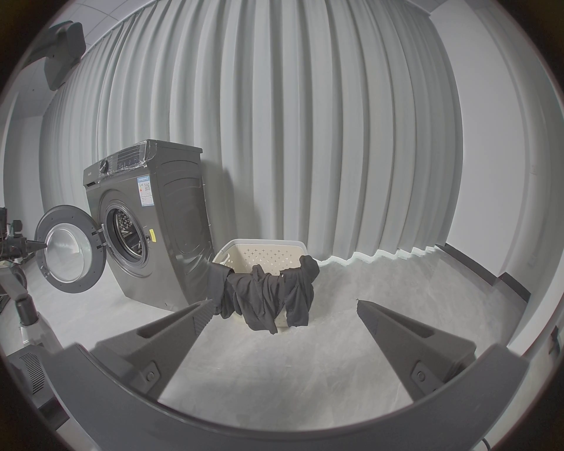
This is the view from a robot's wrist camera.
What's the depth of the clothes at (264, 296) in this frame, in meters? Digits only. 0.518
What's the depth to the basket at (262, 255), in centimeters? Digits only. 79.0
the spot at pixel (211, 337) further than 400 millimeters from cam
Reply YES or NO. YES
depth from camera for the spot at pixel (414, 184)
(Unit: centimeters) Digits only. 96.1
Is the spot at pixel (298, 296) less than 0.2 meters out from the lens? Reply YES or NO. NO
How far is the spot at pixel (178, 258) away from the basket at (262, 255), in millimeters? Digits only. 409
